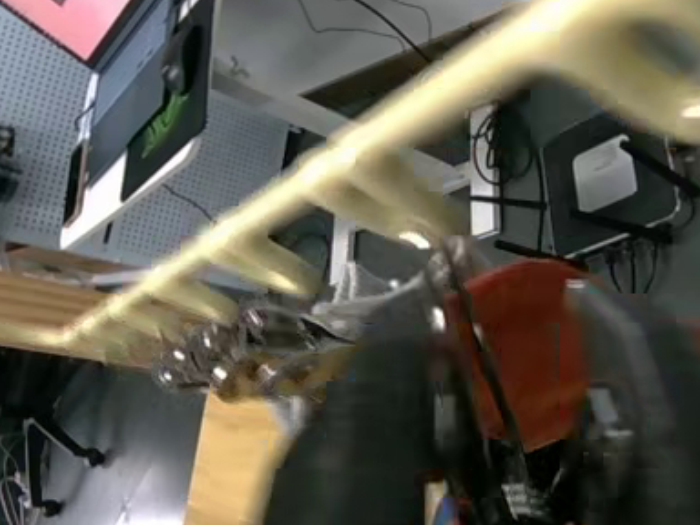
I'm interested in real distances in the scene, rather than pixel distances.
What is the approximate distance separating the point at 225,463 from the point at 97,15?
984mm

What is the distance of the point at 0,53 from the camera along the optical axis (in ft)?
5.18

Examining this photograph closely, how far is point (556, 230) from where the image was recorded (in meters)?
1.12

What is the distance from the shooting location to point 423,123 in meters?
0.10

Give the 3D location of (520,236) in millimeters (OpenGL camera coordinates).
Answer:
(302, 46, -1222)

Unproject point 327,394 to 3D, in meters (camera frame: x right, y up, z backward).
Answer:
(-0.002, -0.014, -0.075)

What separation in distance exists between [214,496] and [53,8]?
1050 millimetres

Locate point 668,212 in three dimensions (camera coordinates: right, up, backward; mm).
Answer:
(460, 71, -970)

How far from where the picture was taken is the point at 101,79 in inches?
54.75

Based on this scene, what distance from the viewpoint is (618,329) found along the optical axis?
0.268 ft

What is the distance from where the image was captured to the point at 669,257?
999 mm

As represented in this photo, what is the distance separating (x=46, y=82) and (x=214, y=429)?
124.9cm

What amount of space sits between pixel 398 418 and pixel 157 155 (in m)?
1.05

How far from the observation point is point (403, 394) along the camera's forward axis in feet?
0.24

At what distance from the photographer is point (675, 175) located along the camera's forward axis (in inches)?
37.88

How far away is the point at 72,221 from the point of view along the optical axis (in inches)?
53.36
